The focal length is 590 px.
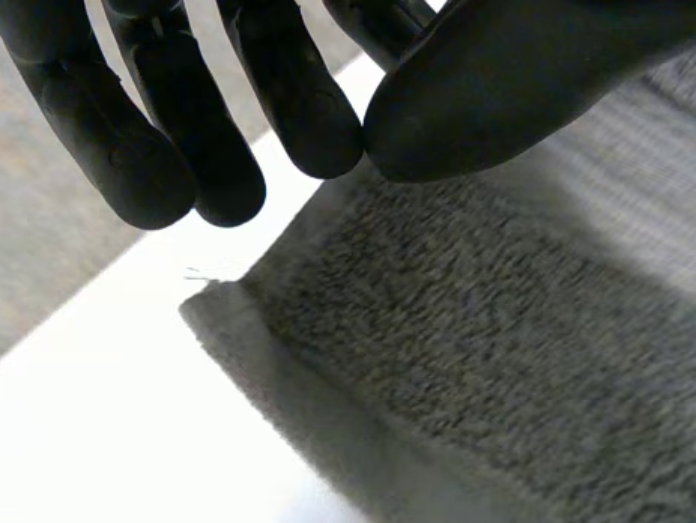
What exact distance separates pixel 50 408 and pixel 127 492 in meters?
0.17

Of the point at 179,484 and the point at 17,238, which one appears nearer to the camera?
the point at 179,484

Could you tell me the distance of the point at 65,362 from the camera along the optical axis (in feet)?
1.68

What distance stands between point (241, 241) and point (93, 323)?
0.566 ft

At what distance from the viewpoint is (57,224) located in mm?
619

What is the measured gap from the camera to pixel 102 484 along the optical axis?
349mm

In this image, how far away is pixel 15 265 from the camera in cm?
61.0

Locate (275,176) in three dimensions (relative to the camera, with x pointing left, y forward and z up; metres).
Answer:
(0.071, 0.569, 0.083)

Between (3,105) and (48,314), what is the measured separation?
227 millimetres

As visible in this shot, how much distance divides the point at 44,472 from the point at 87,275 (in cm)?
29.4

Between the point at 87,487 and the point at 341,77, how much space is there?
0.52 m

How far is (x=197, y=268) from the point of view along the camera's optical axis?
0.50m

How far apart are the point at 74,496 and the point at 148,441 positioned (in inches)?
2.34

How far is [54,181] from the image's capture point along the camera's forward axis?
60.6cm

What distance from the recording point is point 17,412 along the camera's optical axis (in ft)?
1.61

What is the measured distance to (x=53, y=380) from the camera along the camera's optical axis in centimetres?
49.9

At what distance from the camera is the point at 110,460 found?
14.22 inches

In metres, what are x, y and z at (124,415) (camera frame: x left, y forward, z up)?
(0.150, 0.390, -0.103)

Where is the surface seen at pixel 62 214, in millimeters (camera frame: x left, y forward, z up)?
(308, 618, 51)
